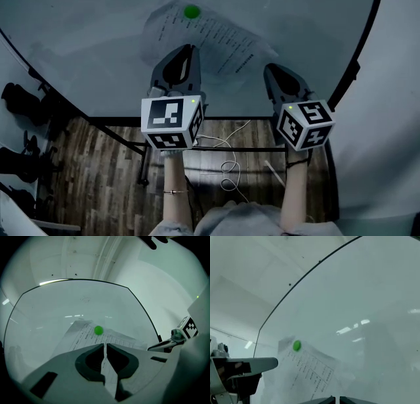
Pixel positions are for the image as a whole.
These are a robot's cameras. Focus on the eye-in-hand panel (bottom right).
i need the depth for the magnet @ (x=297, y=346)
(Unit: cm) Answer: 25.7 centimeters.
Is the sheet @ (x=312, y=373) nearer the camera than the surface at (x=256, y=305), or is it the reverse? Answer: The sheet @ (x=312, y=373).
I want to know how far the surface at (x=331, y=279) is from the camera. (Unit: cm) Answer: 30.2 centimeters.
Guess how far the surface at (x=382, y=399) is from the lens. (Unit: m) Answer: 0.069 meters.
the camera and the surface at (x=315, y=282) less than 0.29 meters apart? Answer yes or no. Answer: No.
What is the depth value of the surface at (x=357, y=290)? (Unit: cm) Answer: 19.8 centimeters.
